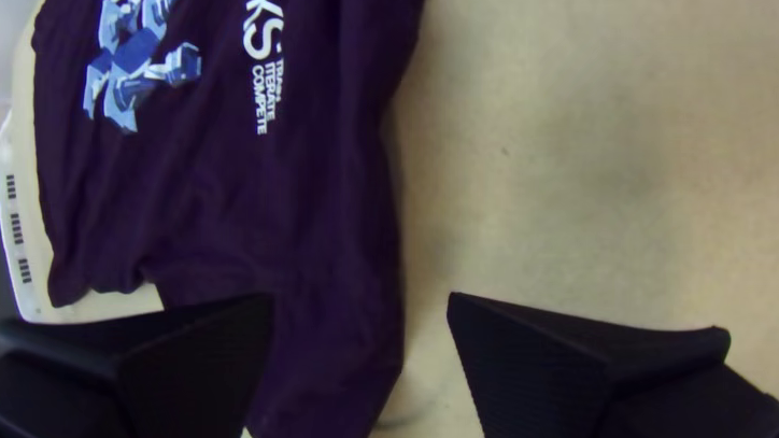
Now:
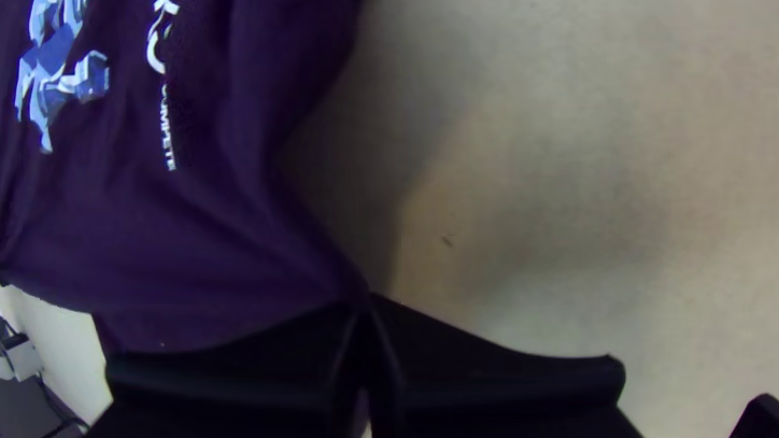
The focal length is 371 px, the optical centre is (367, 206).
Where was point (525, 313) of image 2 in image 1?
[570, 204]
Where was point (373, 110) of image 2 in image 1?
[441, 63]
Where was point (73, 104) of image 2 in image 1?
[164, 89]
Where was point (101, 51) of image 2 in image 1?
[193, 43]
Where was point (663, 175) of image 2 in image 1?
[651, 89]
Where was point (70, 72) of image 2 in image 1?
[160, 62]
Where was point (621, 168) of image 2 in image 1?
[619, 86]
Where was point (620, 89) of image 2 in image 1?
[609, 33]
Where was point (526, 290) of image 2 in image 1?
[568, 183]
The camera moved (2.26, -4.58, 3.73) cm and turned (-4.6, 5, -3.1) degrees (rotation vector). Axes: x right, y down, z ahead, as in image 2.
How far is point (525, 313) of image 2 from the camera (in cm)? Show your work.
In image 1: (570, 204)
Lens distortion: too large to triangulate
Depth ≈ 11.7 cm
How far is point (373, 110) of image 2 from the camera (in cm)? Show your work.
In image 1: (441, 63)
Lens distortion: too large to triangulate
Depth ≈ 12.1 cm
